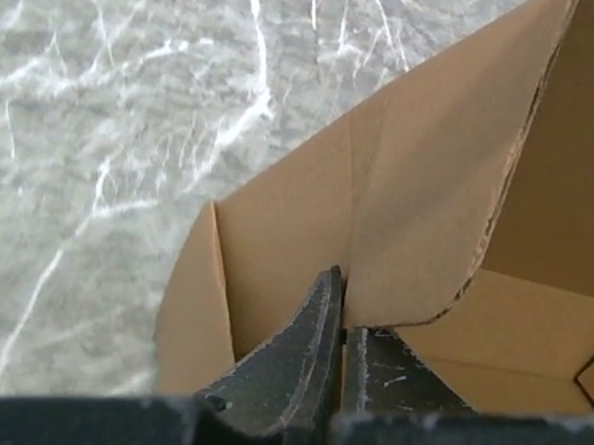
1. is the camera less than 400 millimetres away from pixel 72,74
Yes.
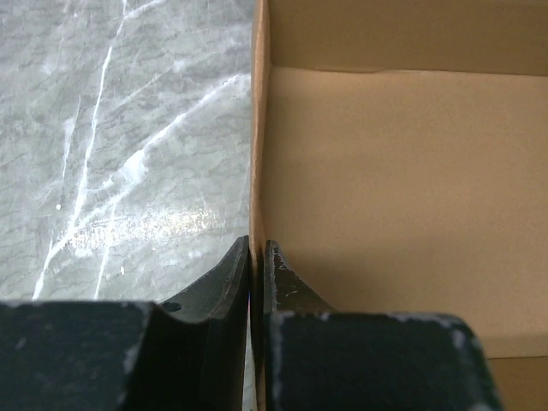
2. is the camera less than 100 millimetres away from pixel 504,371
No.
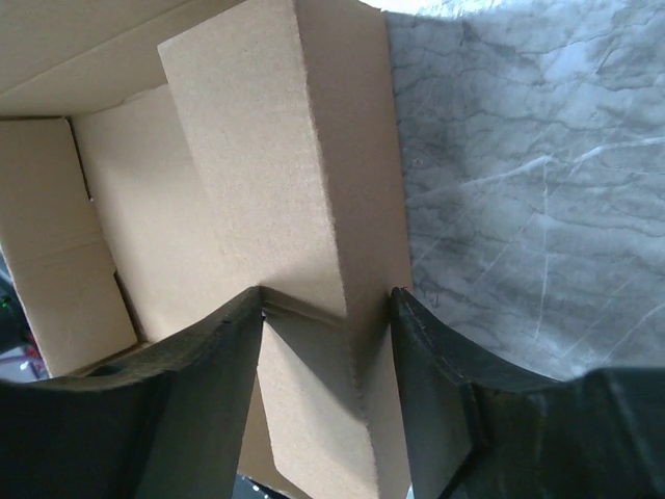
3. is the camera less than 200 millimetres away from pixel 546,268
Yes.
